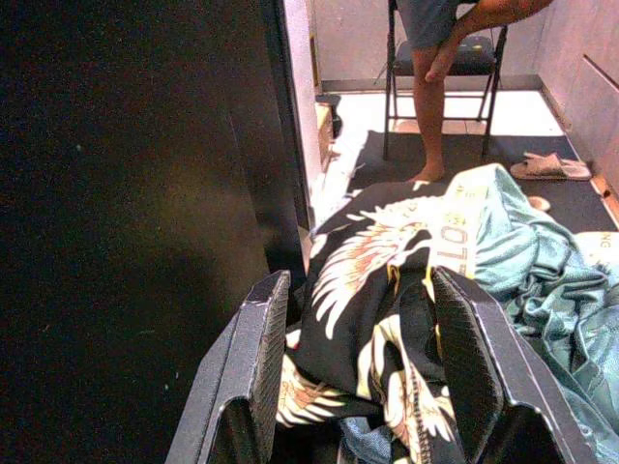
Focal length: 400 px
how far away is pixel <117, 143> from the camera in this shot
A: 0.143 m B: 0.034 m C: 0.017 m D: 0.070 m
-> A: 0.143 m
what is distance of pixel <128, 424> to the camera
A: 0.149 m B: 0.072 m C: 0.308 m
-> A: 0.149 m
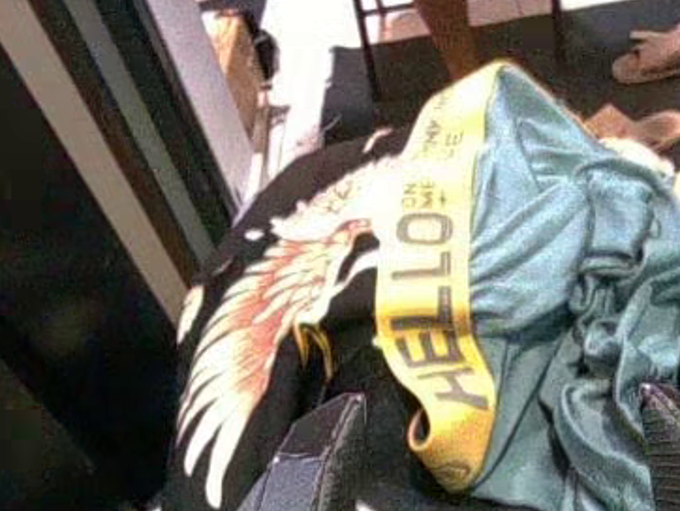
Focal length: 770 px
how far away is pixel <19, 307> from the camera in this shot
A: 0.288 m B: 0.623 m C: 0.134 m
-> A: 0.288 m
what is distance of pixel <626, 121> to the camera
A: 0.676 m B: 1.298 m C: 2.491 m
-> B: 1.298 m
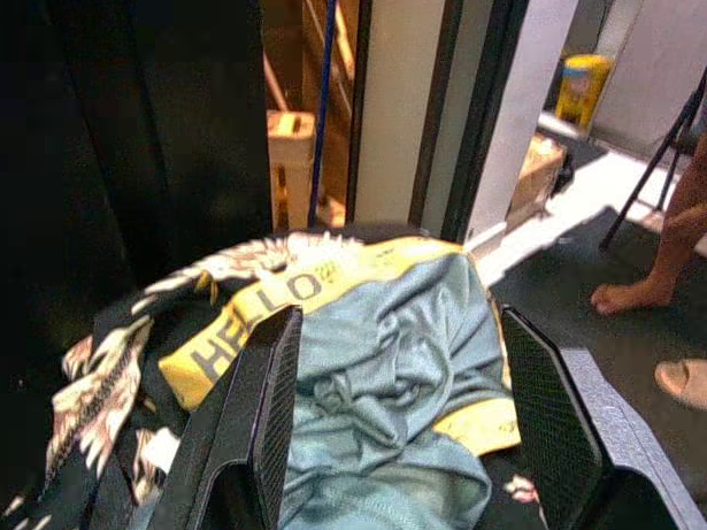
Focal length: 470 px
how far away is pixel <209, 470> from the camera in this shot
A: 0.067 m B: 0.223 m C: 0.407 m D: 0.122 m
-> A: 0.067 m
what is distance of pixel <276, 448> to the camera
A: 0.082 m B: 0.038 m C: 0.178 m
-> A: 0.082 m
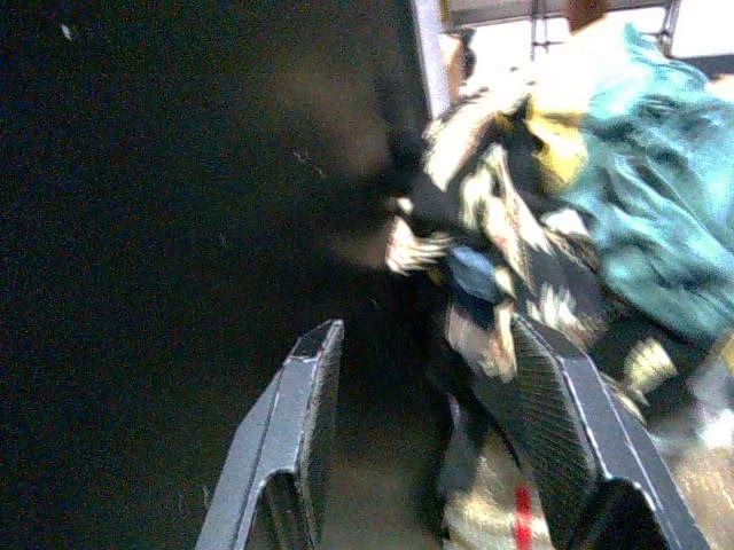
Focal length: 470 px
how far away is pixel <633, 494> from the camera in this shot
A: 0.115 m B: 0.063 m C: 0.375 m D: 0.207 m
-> B: 0.063 m
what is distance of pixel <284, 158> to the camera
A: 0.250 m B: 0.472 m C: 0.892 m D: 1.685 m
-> A: 0.250 m
